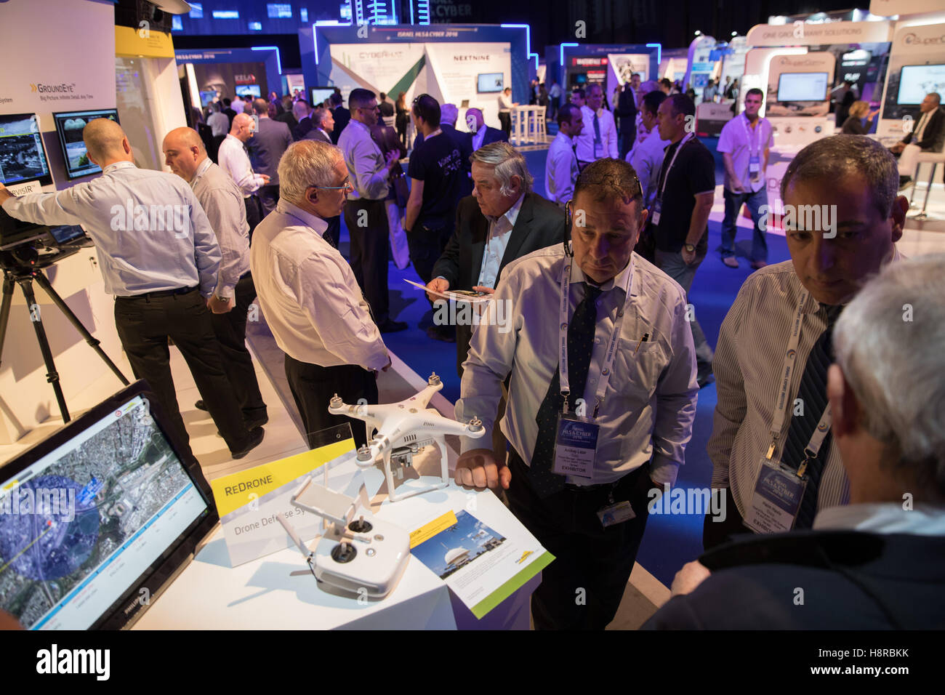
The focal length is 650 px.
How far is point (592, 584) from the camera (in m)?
1.566
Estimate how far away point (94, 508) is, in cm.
101.0
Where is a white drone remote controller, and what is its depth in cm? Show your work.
Pixel: (350, 541)
Edge pixels: (296, 492), (395, 584)
Apparent size = √((395 − 296)² + (584 − 492)²) = 135 px
Actual size ≈ 23.3 cm
Distance from the camera = focal length × actual size ÷ apparent size = 650 × 23.3 ÷ 135 = 112.2 cm
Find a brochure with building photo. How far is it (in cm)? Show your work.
Pixel: (478, 559)
Edge pixels: (412, 540), (541, 570)
Apparent size = √((541 − 412)² + (570 − 540)²) = 132 px
Actual size ≈ 24.2 cm
Distance from the camera = focal length × actual size ÷ apparent size = 650 × 24.2 ÷ 132 = 119.2 cm
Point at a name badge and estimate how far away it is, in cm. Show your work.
Pixel: (775, 499)
Edge pixels: (765, 532), (785, 467)
Apparent size = √((785 − 765)² + (532 − 467)²) = 68 px
Actual size ≈ 13.2 cm
Distance from the camera = focal length × actual size ÷ apparent size = 650 × 13.2 ÷ 68 = 126.2 cm
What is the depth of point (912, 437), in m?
0.633
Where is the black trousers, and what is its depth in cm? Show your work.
Pixel: (580, 547)
Edge pixels: (576, 490), (586, 628)
Apparent size = √((586 − 576)² + (628 − 490)²) = 138 px
Actual size ≈ 32.8 cm
Distance from the camera = focal length × actual size ÷ apparent size = 650 × 32.8 ÷ 138 = 154.5 cm
